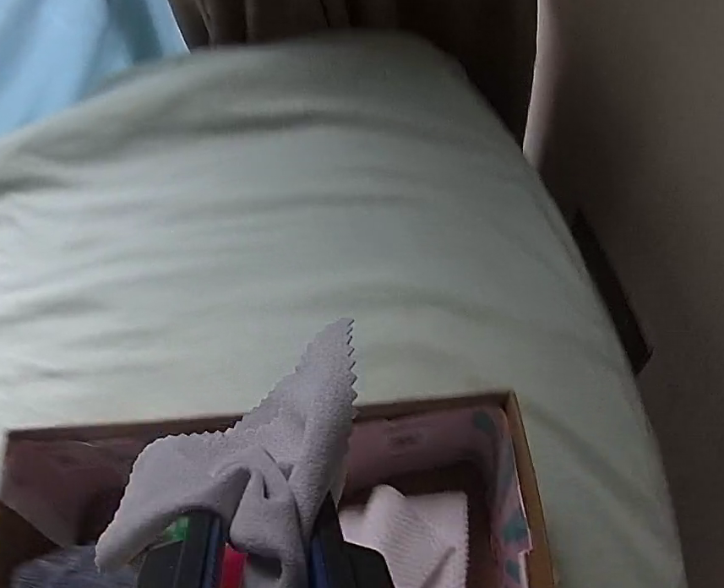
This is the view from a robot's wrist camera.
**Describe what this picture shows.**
A gripper holds a grey cloth with zigzag edges above an open cardboard box, which sits on a surface covered with a pale green sheet.

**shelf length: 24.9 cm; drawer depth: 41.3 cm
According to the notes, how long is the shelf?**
24.9 cm

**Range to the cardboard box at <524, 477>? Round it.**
24 centimeters

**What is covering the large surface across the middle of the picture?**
It is a pale green, slightly wrinkled sheet.

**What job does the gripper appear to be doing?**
Moving a cloth into or out of a box

